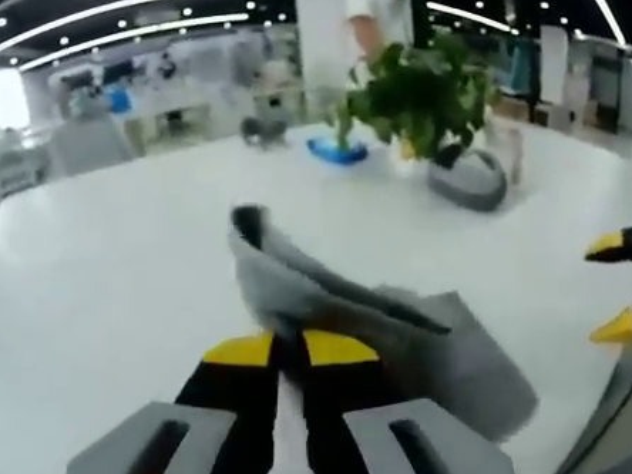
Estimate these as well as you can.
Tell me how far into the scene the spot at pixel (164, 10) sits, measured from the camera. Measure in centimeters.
~351.5 cm
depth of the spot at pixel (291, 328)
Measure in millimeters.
~123 mm
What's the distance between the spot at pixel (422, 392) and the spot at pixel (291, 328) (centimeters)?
~20.2 cm
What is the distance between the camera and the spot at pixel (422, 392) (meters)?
~0.249 m
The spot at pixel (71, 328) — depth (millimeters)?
~296 mm
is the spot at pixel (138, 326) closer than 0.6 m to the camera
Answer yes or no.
Yes
